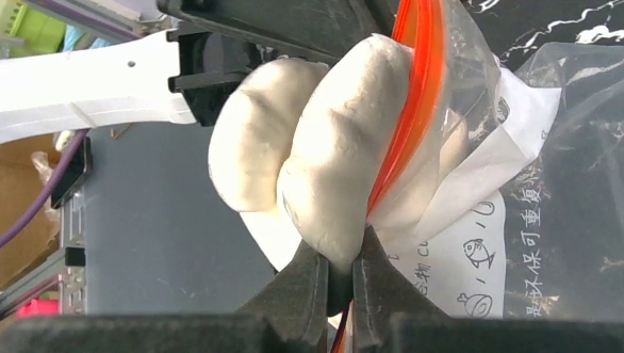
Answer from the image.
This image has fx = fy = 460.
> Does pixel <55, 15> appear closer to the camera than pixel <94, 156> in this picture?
yes
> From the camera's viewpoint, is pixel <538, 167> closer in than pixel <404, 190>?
no
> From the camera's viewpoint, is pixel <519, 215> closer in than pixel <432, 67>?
no
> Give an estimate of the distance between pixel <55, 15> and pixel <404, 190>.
~66.0 cm
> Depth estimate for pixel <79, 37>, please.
~74.4 cm
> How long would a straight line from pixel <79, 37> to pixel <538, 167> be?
~70.6 cm
